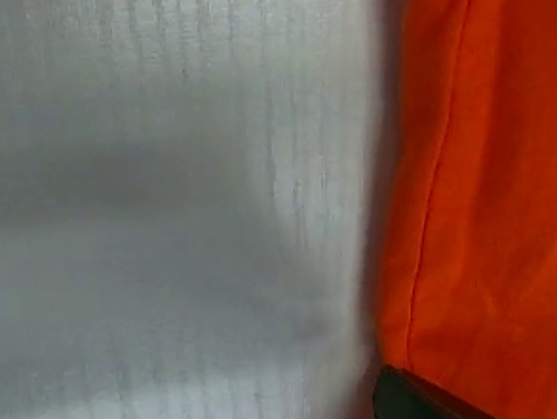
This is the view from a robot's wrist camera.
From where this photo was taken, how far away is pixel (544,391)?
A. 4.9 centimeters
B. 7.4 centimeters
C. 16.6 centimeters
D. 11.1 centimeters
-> C. 16.6 centimeters
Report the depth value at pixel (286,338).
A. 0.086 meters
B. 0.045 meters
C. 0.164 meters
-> C. 0.164 meters
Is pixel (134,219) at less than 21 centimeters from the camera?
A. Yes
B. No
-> A. Yes
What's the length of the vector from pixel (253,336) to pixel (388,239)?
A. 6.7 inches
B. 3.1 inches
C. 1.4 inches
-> C. 1.4 inches
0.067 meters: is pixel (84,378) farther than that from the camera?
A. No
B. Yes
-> B. Yes
